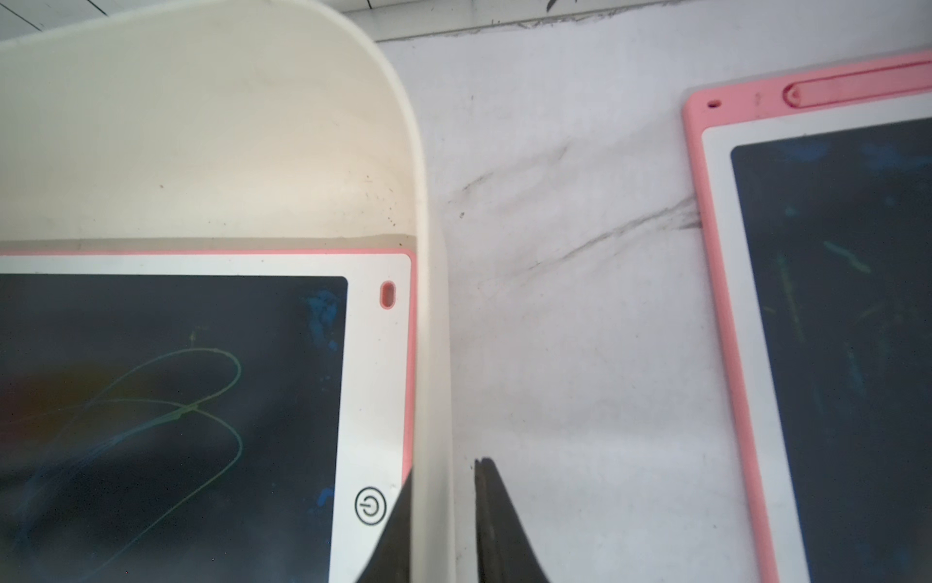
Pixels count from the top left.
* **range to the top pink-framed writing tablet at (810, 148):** 117 millimeters
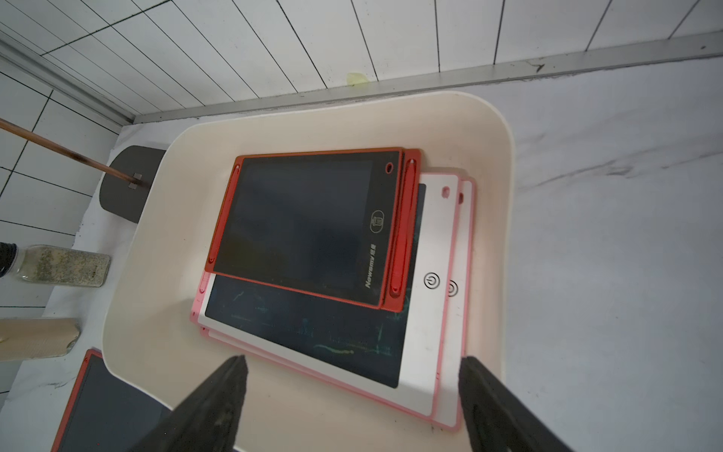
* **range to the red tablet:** 268 millimeters
